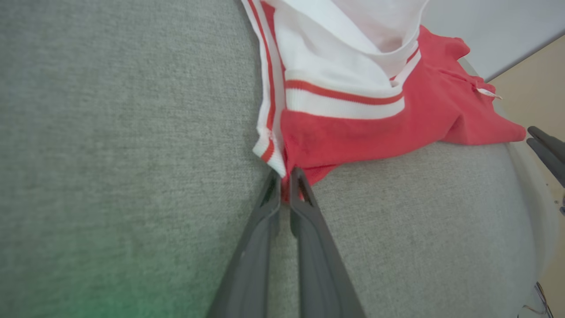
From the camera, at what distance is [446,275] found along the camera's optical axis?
138 mm

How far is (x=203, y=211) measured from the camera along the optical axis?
3.22 inches

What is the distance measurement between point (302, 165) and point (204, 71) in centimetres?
6.5

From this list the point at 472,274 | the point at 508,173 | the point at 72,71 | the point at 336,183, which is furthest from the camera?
the point at 508,173

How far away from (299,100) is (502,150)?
1.112ft

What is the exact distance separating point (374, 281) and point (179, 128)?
0.388 feet

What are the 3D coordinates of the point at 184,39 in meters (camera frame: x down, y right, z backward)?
(-0.056, -0.048, -0.106)

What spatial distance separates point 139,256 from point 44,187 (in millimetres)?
36

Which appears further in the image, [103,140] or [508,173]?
[508,173]

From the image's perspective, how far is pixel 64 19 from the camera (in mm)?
84

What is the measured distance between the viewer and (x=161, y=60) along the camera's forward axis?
96mm

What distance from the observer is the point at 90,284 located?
6.1 cm

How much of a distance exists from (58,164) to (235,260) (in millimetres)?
66

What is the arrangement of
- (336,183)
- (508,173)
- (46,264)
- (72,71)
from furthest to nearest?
(508,173), (336,183), (72,71), (46,264)

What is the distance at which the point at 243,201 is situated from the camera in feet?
0.295

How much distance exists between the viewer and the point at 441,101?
19.1cm

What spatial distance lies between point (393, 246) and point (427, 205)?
52 mm

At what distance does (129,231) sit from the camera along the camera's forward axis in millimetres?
70

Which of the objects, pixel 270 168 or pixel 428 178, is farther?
pixel 428 178

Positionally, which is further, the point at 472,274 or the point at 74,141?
the point at 472,274

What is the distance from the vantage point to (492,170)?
0.776 feet

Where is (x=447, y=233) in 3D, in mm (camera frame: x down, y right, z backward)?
(59, 121, -153)

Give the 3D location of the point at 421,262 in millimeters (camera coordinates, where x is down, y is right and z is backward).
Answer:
(67, 86, -130)
